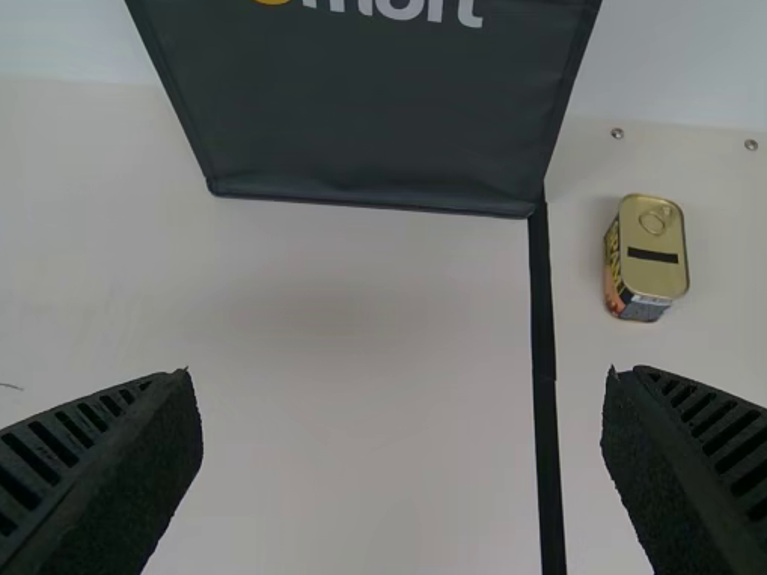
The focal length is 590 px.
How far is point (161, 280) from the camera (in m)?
0.489
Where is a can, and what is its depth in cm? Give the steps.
Pixel: (645, 253)
Edge pixels: (647, 196), (647, 321)
Size in pixels = 321 - 196 = 125 px
True size ~ 10.8 cm
Depth = focal length * true size / size in pixels = 590 * 10.8 / 125 = 51.0 cm
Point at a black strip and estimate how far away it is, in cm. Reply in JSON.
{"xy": [538, 228], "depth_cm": 54.0}
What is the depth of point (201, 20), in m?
0.376
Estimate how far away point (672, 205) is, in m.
0.502
